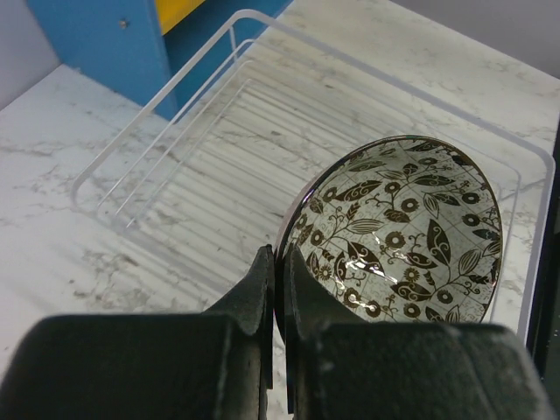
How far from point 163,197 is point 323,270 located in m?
0.29

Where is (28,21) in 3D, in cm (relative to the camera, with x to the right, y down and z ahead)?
(-32.1, -23.7, 42.5)

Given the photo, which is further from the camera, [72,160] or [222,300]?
[72,160]

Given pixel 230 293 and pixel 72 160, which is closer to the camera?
pixel 230 293

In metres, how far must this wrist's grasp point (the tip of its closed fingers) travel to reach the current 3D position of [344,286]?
0.06

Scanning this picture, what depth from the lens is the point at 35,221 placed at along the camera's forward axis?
0.39 m

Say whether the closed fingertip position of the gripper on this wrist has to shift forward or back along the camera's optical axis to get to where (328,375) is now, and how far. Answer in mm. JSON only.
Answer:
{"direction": "back", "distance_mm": 117}

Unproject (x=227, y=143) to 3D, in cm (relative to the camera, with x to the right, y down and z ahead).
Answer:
(-7.8, -9.2, 46.4)

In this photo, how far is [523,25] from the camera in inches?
24.96

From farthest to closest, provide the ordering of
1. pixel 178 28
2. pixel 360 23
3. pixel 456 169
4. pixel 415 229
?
1. pixel 360 23
2. pixel 178 28
3. pixel 415 229
4. pixel 456 169

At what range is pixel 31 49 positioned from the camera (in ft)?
1.46

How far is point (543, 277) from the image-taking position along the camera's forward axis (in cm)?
44.5

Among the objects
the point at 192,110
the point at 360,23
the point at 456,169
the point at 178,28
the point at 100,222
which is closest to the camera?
the point at 456,169

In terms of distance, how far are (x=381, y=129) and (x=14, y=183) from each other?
485 millimetres

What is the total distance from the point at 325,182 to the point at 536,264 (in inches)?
11.04

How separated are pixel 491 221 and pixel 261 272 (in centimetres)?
12.1

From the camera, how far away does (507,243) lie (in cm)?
45.5

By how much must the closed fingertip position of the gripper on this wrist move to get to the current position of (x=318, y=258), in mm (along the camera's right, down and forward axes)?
(19, 6, 32)

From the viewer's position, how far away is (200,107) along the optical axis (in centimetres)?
48.4

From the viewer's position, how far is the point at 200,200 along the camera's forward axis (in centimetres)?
42.4

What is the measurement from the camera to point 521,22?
632 mm

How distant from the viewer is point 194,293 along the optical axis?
0.38 metres

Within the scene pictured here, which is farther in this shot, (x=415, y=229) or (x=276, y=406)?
(x=415, y=229)

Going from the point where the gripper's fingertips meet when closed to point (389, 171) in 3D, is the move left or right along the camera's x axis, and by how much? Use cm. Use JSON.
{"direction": "right", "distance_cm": 5.4}

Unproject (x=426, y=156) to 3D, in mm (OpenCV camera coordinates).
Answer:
(65, -25, 156)

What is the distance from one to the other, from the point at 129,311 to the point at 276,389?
316mm

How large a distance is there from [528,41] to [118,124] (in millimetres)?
747
